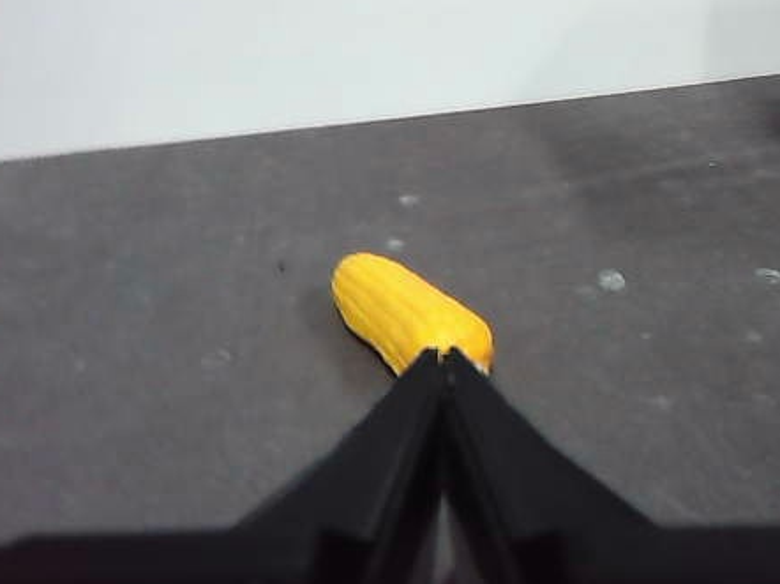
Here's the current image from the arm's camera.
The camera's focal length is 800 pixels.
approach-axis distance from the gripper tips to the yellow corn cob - 24.9 centimetres
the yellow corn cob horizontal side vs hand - Left
